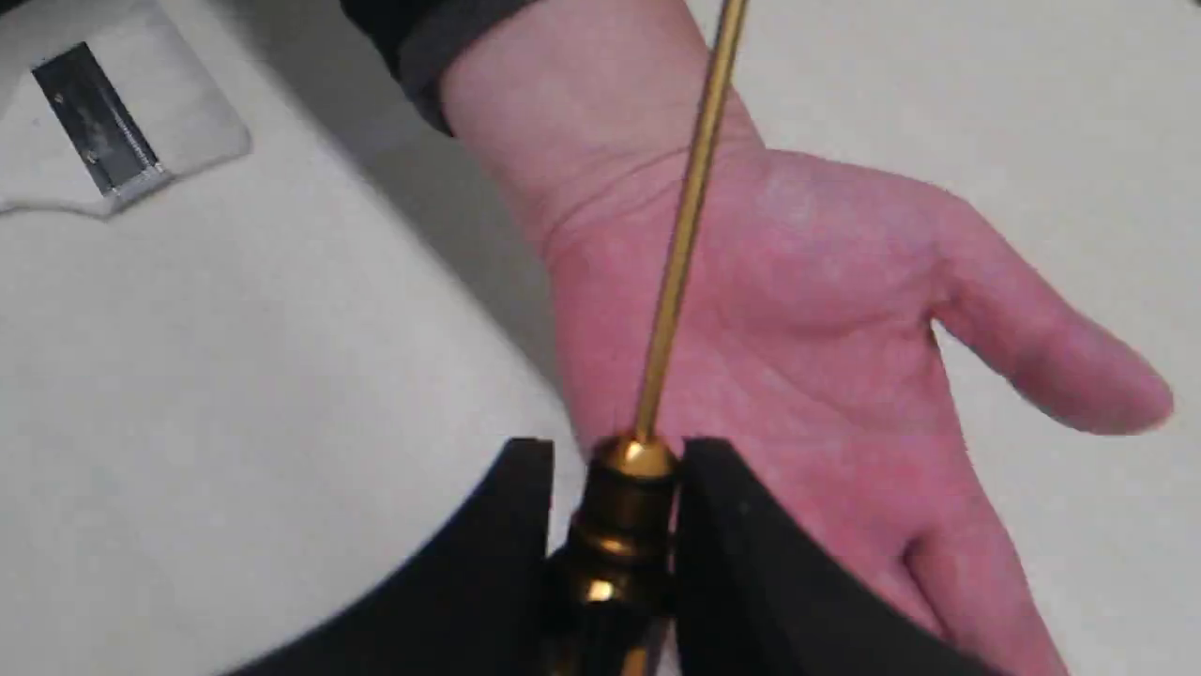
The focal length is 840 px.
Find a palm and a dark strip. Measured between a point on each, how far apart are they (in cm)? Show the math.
Palm: pixel (798, 310), depth ~ 17.3 cm
Dark strip: pixel (95, 116), depth ~ 38.9 cm
Difference in the image plane ~ 28.9 cm
Depth difference = 38.9 - 17.3 = 21.6 cm
Total distance = sqrt(difference in the image plane**2 + depth difference**2) = sqrt(28.9**2 + 21.6**2) = 36.1 cm
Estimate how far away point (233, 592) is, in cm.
30.8
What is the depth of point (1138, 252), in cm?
35.1
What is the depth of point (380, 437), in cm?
33.0
